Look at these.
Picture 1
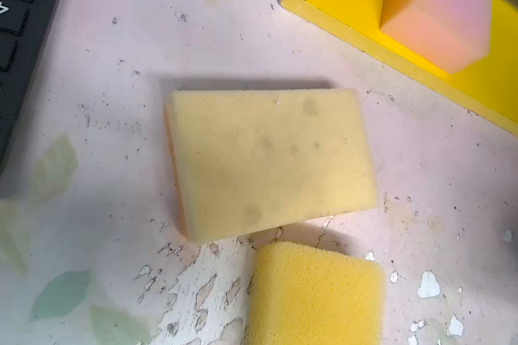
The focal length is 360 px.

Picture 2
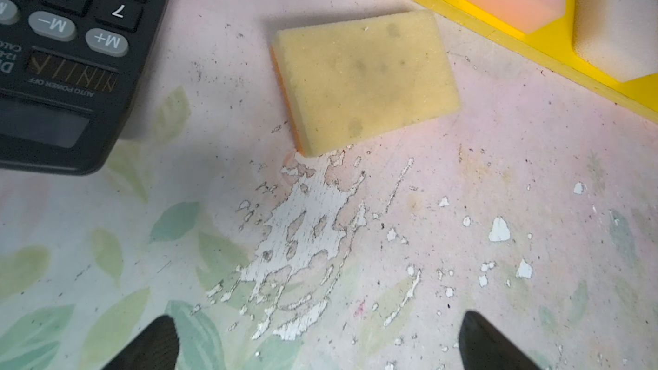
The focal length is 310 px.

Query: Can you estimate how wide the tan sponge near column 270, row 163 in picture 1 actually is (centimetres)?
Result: The true width of the tan sponge near column 270, row 163 in picture 1 is 7.1 cm.
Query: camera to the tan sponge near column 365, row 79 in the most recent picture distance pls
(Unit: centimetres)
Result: From where the picture was taken, the tan sponge near column 365, row 79 in the most recent picture is about 19.3 cm away.
